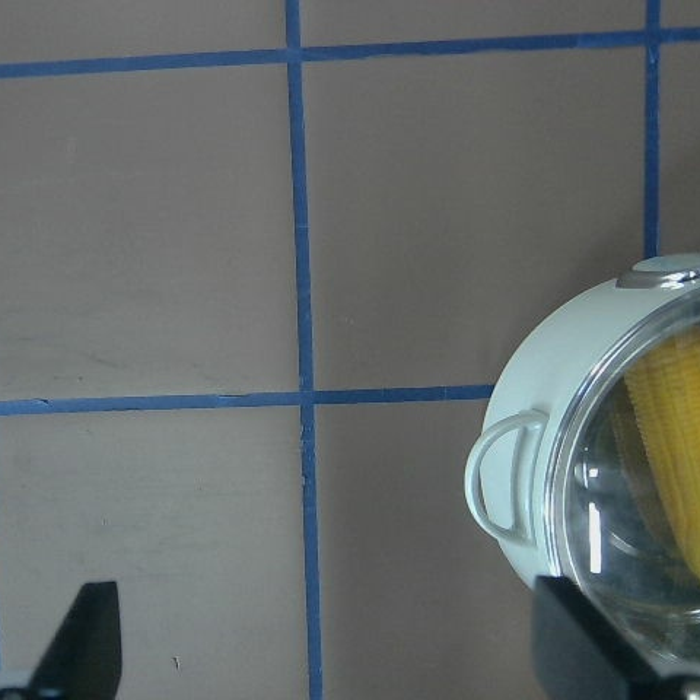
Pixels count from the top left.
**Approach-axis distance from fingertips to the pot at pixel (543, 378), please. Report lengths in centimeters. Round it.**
22 centimetres along the approach axis.

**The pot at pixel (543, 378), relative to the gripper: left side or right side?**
Right, that's it.

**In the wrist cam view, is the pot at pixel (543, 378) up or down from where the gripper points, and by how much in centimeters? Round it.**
A correction of 2 centimetres up.

